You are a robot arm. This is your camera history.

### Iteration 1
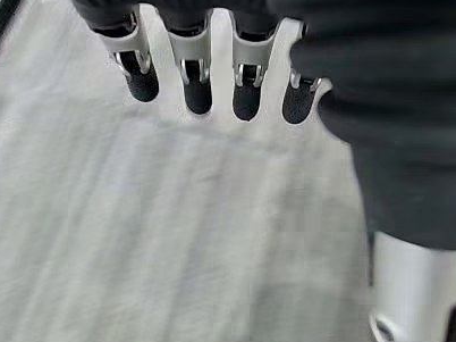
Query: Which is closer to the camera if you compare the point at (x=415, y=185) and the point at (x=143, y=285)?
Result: the point at (x=415, y=185)
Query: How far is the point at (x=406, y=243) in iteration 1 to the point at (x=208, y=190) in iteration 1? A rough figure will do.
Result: I get 0.57 m.
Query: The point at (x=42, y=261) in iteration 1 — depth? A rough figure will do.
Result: I'd say 0.63 m.

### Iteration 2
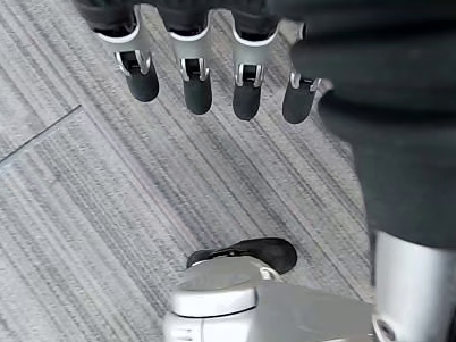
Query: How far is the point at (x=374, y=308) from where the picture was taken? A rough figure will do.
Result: About 0.09 m from the camera.
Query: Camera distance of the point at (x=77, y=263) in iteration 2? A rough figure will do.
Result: 0.59 m, roughly.
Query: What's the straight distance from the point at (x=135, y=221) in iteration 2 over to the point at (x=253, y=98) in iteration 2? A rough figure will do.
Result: ~0.42 m
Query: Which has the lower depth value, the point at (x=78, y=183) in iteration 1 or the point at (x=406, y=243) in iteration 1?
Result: I'd say the point at (x=406, y=243) in iteration 1.
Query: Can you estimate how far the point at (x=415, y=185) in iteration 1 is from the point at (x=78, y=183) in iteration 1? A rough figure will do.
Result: approx 0.69 m
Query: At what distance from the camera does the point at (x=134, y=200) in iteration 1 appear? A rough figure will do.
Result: Its depth is about 0.65 m.
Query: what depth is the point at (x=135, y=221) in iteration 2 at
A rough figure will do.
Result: I'd say 0.61 m.
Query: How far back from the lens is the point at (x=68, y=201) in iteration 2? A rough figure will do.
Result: Depth: 0.61 m.
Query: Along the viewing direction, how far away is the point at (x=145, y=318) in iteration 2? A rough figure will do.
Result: The depth is 0.58 m.
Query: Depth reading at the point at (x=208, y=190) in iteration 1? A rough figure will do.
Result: I'd estimate 0.64 m.
